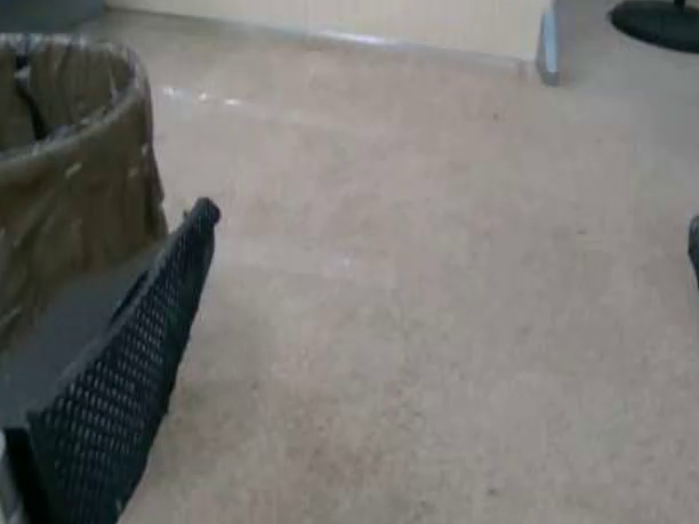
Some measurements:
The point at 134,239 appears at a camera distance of 480 mm.
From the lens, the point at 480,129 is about 1106 mm away.
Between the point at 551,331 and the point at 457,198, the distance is 288 mm.
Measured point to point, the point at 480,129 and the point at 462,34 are 400 mm apart.
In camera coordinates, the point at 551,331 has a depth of 666 mm.
